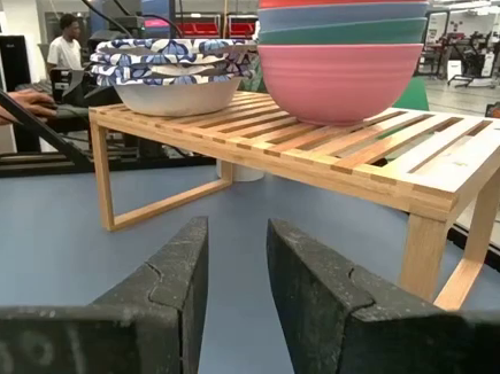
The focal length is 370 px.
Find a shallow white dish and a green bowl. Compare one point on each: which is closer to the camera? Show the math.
Shallow white dish: pixel (171, 99), depth: about 38.8 cm
Green bowl: pixel (386, 31), depth: about 28.4 cm
Depths: 28.4 < 38.8
Answer: green bowl
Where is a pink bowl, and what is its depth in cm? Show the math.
Pixel: (332, 83)
Opposite edges: (267, 85), (406, 84)
Size in pixels = sqrt((406 - 267)^2 + (85 - 84)^2) = 139 px
Actual size: about 12.0 cm
Distance = focal length * actual size / size in pixels = 370 * 12.0 / 139 = 31.9 cm
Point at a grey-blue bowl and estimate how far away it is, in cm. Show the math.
Pixel: (309, 16)
Opposite edges: (260, 20), (426, 6)
Size in pixels = sqrt((426 - 260)^2 + (20 - 6)^2) = 167 px
Actual size: about 13.3 cm
Distance = focal length * actual size / size in pixels = 370 * 13.3 / 167 = 29.5 cm
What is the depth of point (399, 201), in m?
0.220
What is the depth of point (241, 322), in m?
0.354
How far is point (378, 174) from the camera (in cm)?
22.6
